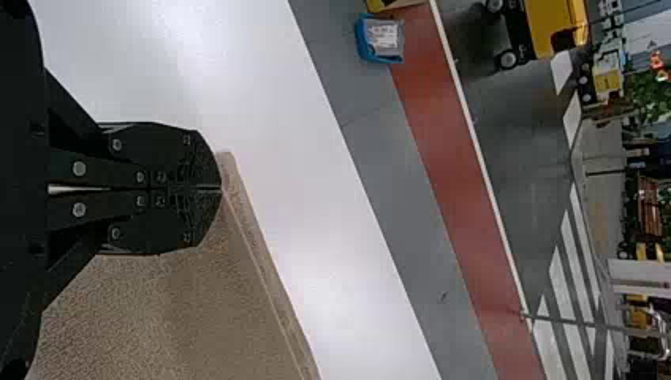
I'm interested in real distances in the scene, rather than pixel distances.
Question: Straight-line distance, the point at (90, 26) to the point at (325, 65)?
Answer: ~4.7 ft

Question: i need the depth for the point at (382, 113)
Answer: ~6.2 ft

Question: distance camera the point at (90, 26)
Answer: ~0.8 ft

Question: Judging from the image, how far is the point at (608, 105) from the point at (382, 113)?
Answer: ~24.4 ft

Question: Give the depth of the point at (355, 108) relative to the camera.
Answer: ~5.7 ft

